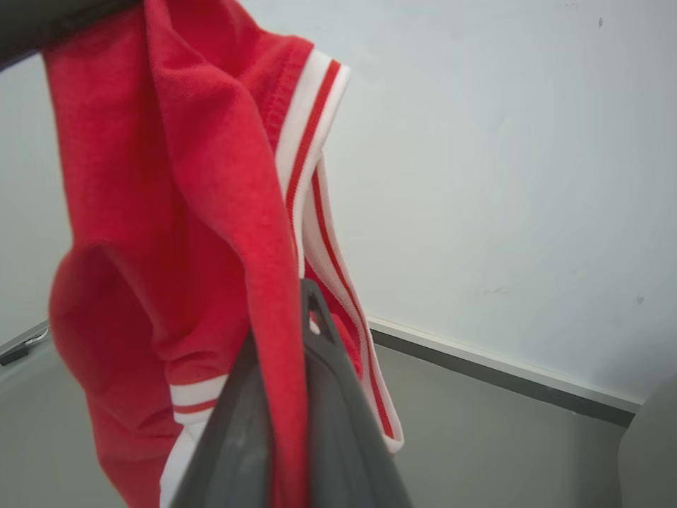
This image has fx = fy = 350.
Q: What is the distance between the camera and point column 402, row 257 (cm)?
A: ~64.4cm
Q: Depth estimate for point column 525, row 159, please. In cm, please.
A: ~48.9cm
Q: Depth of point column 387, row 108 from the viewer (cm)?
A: ~54.8cm
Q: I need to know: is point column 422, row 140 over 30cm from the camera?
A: yes
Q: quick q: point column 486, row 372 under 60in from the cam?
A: yes
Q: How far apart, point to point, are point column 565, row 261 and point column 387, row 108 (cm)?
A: ~34.5cm
